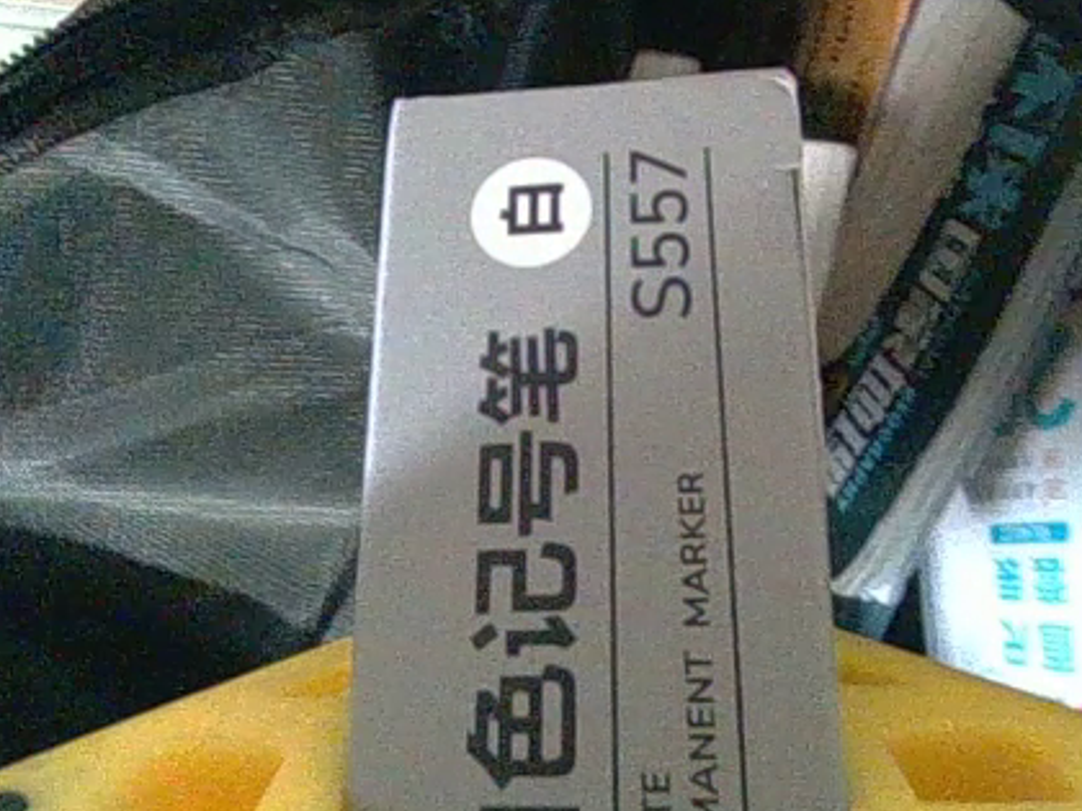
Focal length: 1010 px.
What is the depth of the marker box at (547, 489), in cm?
6.8
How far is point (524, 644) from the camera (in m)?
0.07
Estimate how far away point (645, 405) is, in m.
0.07
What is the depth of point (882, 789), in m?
0.06
